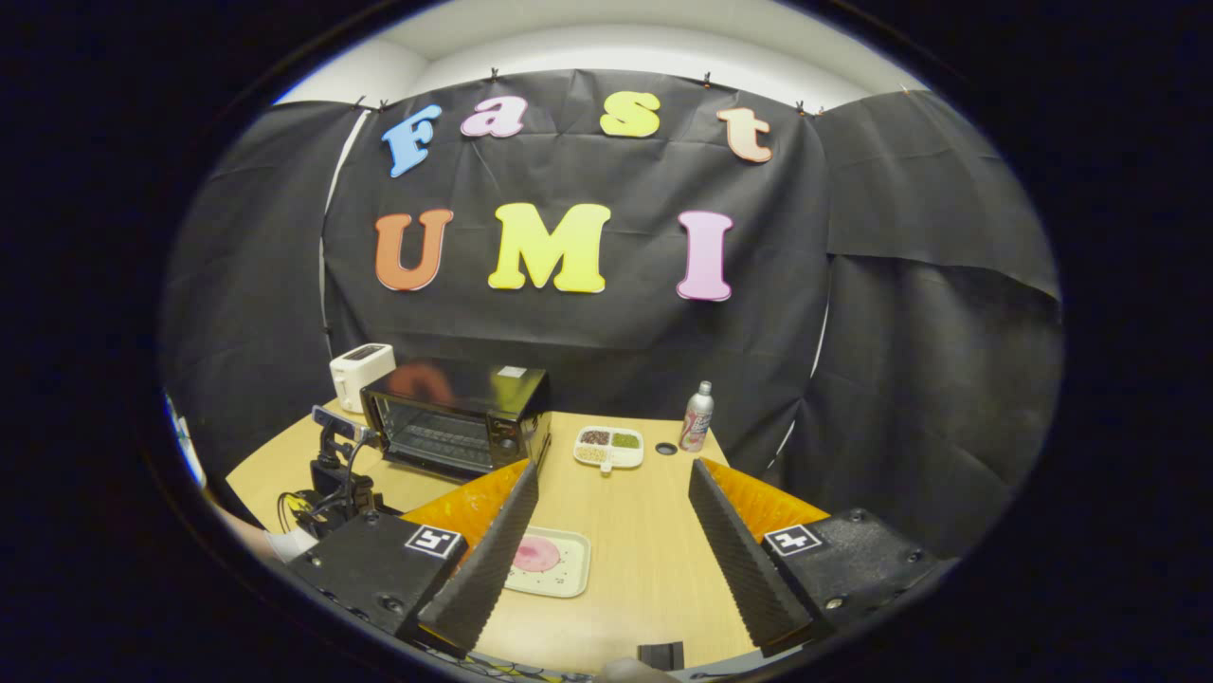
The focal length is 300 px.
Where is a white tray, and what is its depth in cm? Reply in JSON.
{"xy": [625, 456], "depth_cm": 62.0}
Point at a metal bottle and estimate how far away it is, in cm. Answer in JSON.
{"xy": [701, 404], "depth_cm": 62.3}
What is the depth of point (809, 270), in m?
0.74
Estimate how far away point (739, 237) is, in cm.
74.5
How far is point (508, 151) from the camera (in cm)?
71.7
